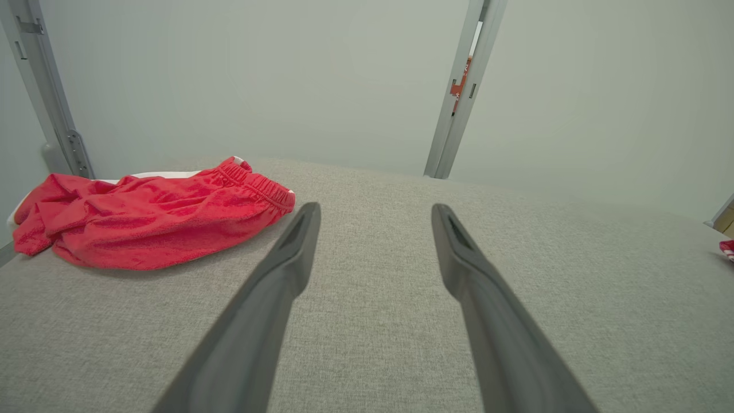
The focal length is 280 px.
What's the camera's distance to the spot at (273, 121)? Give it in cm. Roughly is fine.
73 cm
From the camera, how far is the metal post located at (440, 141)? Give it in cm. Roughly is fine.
76 cm
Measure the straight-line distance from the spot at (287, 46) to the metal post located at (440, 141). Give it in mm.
446 mm
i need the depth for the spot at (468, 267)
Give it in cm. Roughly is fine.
8 cm
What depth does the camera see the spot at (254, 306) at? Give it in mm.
65 mm
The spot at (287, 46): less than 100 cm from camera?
yes
